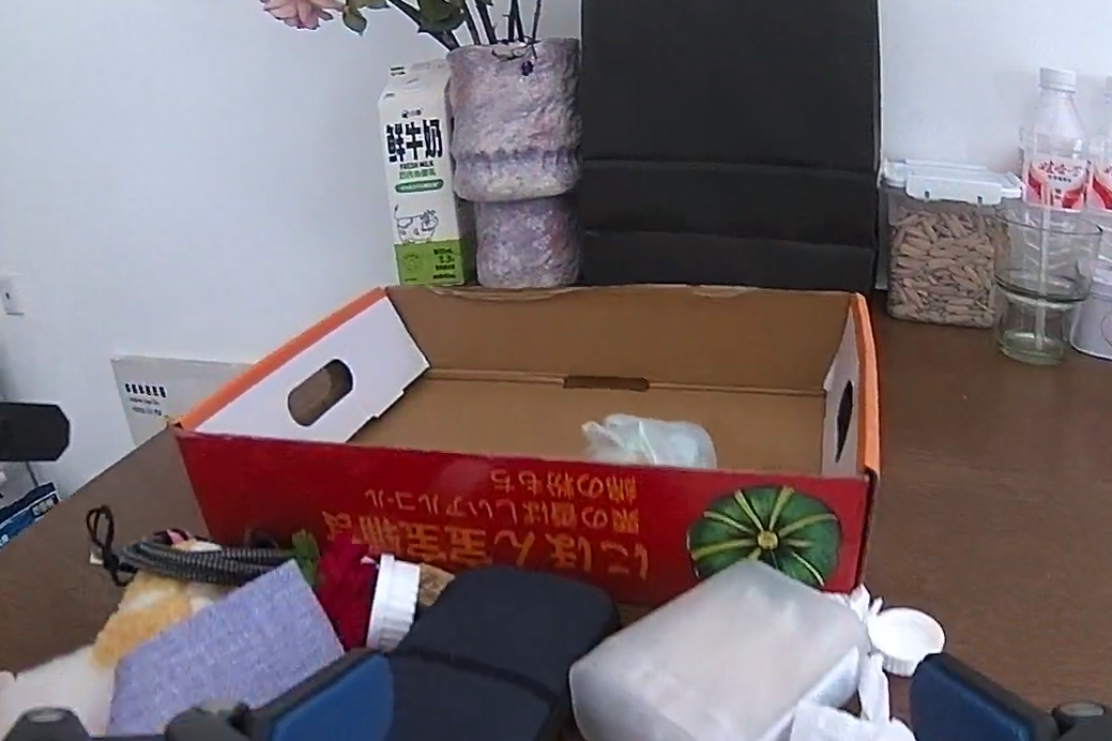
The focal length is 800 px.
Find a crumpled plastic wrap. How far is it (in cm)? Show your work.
Pixel: (653, 441)
Endpoints: (583, 436), (713, 445)
Apparent span = sqrt((713 - 583)^2 + (445 - 436)^2) = 130 px
Physical span ≈ 5.9 cm
Depth = focal length * physical span / apparent span = 800 * 5.9 / 130 = 36.3 cm
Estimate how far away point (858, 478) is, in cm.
28.4
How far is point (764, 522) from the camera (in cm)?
29.8
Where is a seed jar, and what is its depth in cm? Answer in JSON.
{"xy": [942, 254], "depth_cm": 60.4}
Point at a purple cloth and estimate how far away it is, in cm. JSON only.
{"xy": [225, 650], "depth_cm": 24.0}
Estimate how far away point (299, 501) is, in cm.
34.7
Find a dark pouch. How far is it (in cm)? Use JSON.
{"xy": [482, 693], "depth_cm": 25.2}
